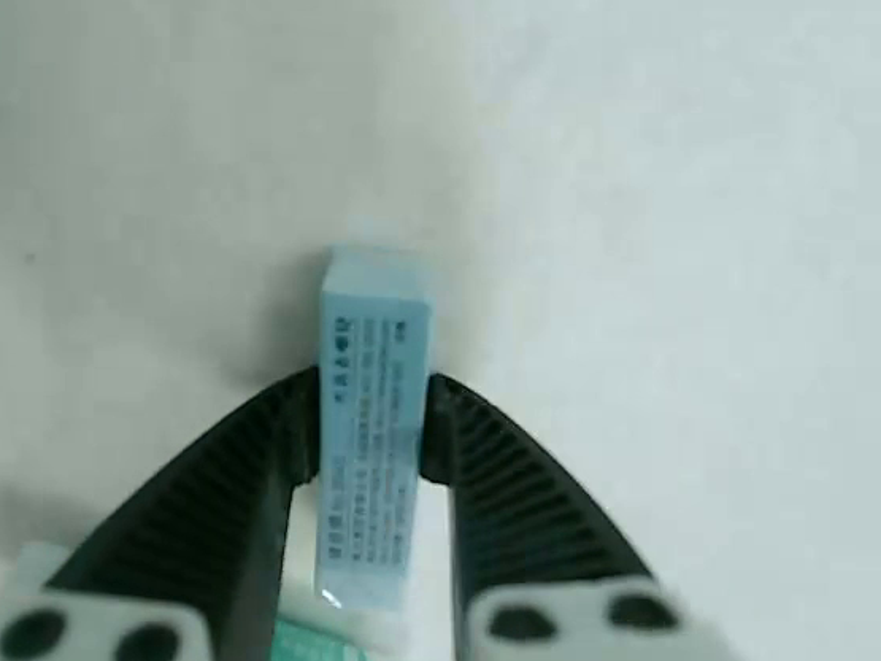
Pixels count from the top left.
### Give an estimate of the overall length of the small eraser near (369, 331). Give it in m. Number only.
0.075

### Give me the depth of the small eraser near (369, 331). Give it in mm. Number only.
120

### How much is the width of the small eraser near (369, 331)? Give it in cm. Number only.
1.8

